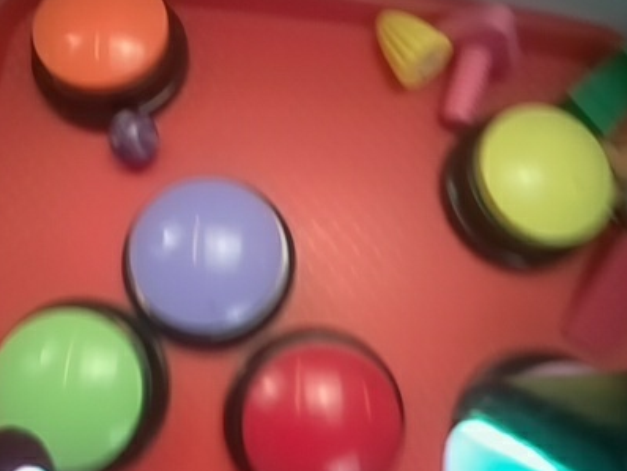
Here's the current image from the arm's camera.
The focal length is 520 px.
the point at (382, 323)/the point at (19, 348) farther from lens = The point at (382, 323)
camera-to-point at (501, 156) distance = 27 centimetres
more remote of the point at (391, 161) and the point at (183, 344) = The point at (391, 161)
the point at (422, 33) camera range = 29 centimetres
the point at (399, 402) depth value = 25 centimetres
